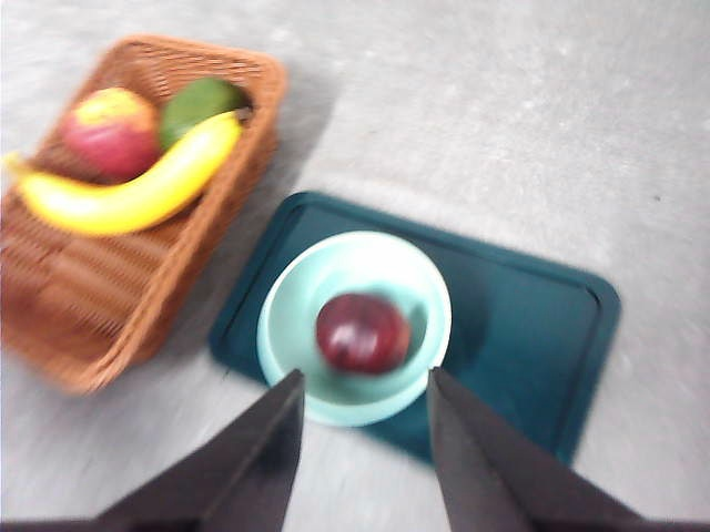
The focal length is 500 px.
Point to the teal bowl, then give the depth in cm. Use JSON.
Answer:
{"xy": [291, 309], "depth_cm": 34.0}

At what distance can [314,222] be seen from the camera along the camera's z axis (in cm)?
41.0

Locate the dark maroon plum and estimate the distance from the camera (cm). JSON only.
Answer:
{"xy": [363, 333], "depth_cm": 30.5}

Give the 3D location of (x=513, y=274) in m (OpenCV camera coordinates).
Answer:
(0.106, 0.007, 0.356)

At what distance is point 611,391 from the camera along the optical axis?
315mm

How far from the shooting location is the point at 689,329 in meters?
0.32

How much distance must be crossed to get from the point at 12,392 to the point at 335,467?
282 mm

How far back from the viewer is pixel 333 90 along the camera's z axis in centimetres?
46.3

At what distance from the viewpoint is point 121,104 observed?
15.95 inches

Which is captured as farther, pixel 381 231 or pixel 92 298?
pixel 92 298

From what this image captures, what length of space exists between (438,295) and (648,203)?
6.88 inches

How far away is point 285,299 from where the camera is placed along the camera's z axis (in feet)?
1.10

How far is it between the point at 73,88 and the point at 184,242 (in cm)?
31.9

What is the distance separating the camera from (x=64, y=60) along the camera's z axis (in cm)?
56.6

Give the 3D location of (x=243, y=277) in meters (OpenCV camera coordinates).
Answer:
(-0.096, 0.011, 0.401)

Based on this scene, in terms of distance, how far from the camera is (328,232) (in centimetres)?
40.4

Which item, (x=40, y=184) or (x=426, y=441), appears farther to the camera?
(x=40, y=184)

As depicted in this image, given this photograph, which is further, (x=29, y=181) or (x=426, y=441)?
(x=29, y=181)

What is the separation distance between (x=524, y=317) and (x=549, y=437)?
7.8cm
